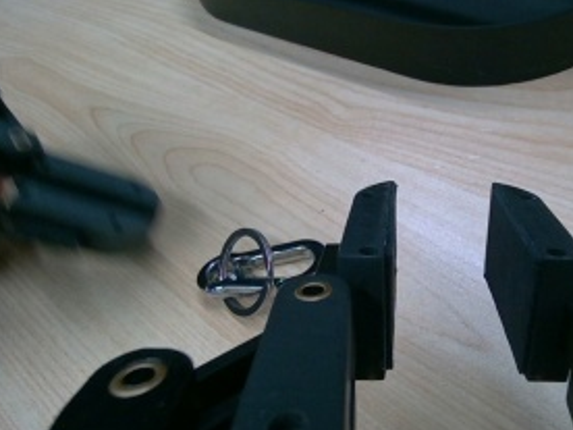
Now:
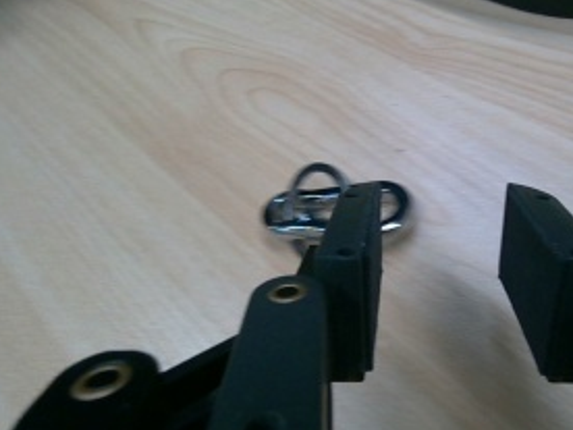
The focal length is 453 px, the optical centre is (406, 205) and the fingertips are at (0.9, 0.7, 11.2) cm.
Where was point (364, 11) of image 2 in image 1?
[293, 89]
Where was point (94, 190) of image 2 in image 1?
[45, 267]
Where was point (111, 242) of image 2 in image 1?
[59, 314]
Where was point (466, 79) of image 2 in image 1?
[379, 145]
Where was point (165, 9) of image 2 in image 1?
[117, 97]
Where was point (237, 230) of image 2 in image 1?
[177, 293]
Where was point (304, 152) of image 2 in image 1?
[237, 219]
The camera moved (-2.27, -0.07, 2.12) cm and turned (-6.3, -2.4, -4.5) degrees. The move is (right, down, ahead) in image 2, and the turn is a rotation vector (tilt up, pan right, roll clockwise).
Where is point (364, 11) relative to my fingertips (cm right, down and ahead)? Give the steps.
Match in image 1: (293, 89)
Lens distortion: small
Without the rotation = (293, 89) rotated by (6.3, 2.4, 4.5) degrees = (321, 27)
Parallax in x = 321 - 364 = -43 px
Pixels from centre = 321 - 406 = -85 px
Depth = (focal length * move right - pixels from centre * move ahead) / parallax = (453 * (-2.27) - (-85) * 2.12) / (-43) = (-1028.31 - (-180.2)) / (-43) = -848.11 / (-43) = 19.7 cm
Right of the camera = (x - centre x) * depth / focal length = (364 - 406) * 19.7 / 453 = -1.8 cm
Down from the camera = (y - centre y) * depth / focal length = (11 - 205) * 19.7 / 453 = -8.4 cm
From the fingertips = (right, down, depth) - fingertips = (-1.8, -8.4, 19.7) - (0.9, 0.7, 11.2) = (-2.7, -9.1, 8.5) cm
If I closed now, would that point be between the fingertips? no
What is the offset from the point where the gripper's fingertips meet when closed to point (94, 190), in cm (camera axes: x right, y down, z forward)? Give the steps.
Match in image 1: (45, 267)
Lens distortion: small
Without the rotation = (45, 267) rotated by (6.3, 2.4, 4.5) degrees = (75, 189)
Parallax in x = 75 - 94 = -19 px
Pixels from centre = 75 - 406 = -331 px
Depth = (focal length * move right - pixels from centre * move ahead) / parallax = (453 * (-2.27) - (-331) * 2.12) / (-19) = (-1028.31 - (-701.72)) / (-19) = -326.59 / (-19) = 17.2 cm
Right of the camera = (x - centre x) * depth / focal length = (94 - 406) * 17.2 / 453 = -11.8 cm
Down from the camera = (y - centre y) * depth / focal length = (190 - 205) * 17.2 / 453 = -0.6 cm
From the fingertips = (right, down, depth) - fingertips = (-11.8, -0.6, 17.2) - (0.9, 0.7, 11.2) = (-12.7, -1.3, 6.0) cm
If I closed now, would that point be between the fingertips? no
